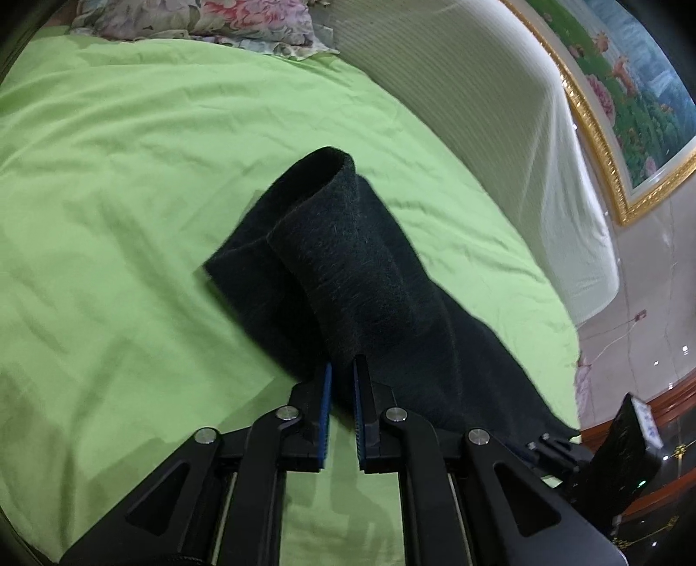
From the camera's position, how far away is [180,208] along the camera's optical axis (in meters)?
0.155

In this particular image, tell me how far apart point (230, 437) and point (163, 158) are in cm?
20.3

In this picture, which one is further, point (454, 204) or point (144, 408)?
point (454, 204)

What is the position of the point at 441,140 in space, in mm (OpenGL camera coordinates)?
(212, 327, -486)

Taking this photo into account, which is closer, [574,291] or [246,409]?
[246,409]

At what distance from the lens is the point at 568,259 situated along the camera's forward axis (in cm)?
65.1

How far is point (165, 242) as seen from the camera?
0.140 meters

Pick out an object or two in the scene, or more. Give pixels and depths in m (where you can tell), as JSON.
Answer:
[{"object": "green bed sheet", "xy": [130, 196]}, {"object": "dark pants", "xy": [360, 270]}, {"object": "pale ribbed headboard", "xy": [500, 130], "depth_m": 0.405}]

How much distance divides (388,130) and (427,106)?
14.1 centimetres

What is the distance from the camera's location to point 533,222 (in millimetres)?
600

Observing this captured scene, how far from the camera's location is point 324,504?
0.440ft

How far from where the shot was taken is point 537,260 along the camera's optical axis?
27.05 inches

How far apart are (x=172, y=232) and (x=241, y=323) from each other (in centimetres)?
7.6

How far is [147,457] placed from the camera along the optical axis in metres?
0.091

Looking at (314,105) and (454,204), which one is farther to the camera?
(454,204)

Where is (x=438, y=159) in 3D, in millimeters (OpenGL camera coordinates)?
(188, 263, -463)

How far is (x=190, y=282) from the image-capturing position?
14.2 cm

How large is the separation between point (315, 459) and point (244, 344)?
0.101 meters
